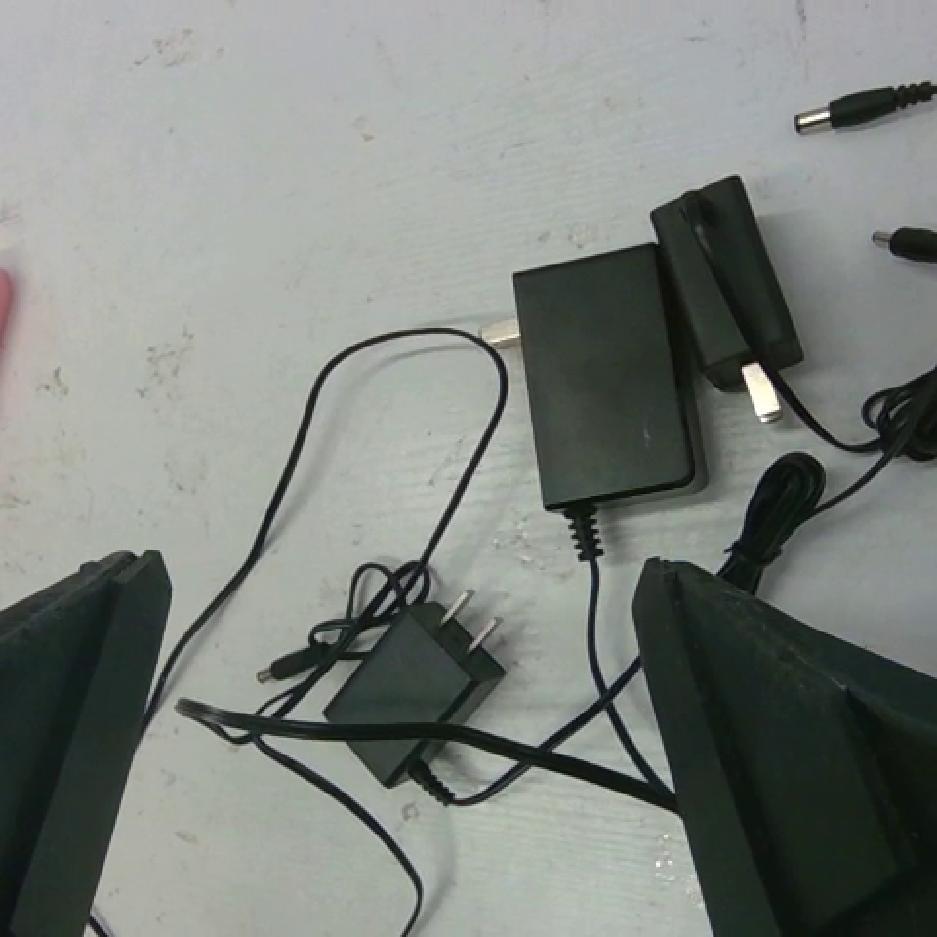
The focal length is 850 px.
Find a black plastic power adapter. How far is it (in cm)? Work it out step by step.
Location: (729, 307)
Edges: (688, 192), (768, 421)
Size in pixels = √((768 - 688)² + (421 - 192)²) = 243 px
Real size ≈ 6.4 cm
Distance = focal length · real size / size in pixels = 850 · 6.4 / 243 = 22.4 cm
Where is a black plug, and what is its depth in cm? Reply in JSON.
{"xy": [430, 672], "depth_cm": 26.6}
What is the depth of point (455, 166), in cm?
30.5
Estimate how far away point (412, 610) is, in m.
0.275
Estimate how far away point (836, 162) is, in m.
0.247
